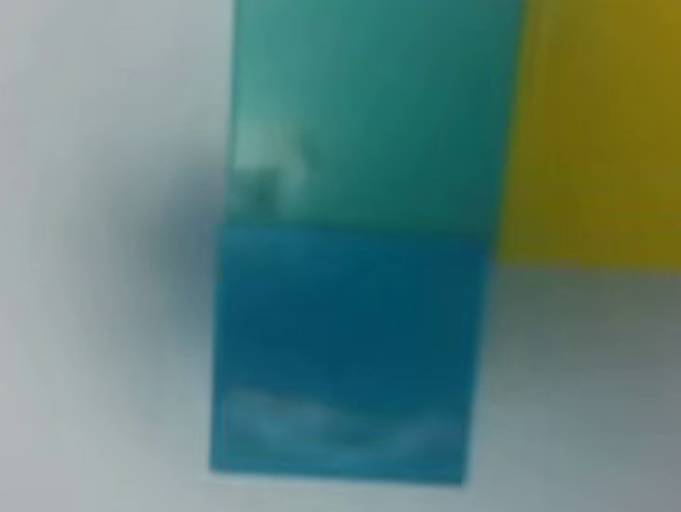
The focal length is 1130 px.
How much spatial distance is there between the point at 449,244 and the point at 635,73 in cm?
4.1

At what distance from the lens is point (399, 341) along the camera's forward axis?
17.5 centimetres

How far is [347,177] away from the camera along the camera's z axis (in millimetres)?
171

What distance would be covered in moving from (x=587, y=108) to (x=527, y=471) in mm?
83

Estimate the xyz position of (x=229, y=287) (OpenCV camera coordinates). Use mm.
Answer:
(-17, 5, 174)

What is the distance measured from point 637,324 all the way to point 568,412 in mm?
22

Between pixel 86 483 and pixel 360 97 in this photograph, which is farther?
pixel 86 483

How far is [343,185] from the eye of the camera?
0.172 m

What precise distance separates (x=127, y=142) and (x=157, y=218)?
0.016 meters

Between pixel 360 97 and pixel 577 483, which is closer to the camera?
pixel 360 97

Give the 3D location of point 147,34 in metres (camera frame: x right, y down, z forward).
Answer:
(-0.036, -0.041, 0.212)

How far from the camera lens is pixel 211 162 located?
21.6 cm

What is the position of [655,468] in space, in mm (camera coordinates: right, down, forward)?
(63, 42, 228)

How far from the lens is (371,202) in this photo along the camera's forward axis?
17.2cm

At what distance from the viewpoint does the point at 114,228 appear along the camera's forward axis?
219 mm

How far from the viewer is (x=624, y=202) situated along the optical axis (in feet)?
0.602

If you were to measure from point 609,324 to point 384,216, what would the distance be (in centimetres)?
7.0

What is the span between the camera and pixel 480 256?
0.568 feet

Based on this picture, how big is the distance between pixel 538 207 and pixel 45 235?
9.6 cm

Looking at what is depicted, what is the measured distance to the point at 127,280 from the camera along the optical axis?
221 mm
